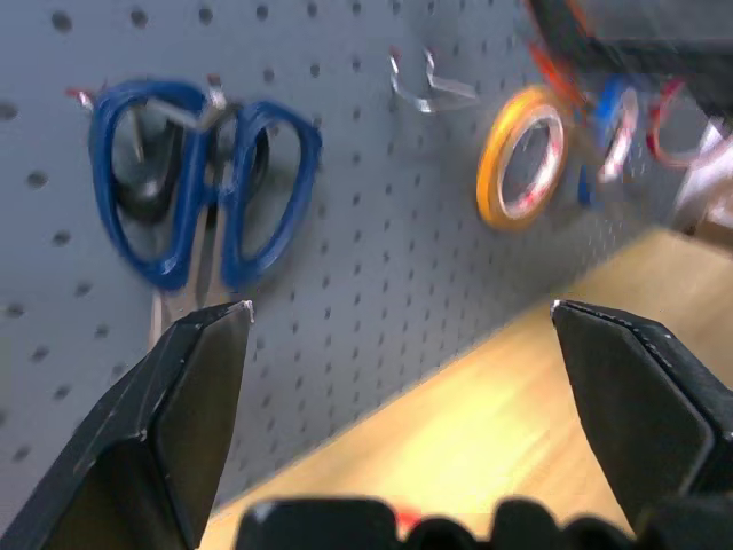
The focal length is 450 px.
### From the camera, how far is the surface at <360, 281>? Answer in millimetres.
I'd estimate 301 millimetres.

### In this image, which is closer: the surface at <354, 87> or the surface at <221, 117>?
The surface at <221, 117> is in front.

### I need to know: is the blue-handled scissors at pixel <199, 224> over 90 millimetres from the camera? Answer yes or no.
yes

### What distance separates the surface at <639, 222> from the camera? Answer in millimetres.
About 584 millimetres.

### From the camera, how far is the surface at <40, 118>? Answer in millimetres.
Somewhere near 162 millimetres.

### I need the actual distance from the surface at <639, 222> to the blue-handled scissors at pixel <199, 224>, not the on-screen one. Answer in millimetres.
Somewhere around 586 millimetres.

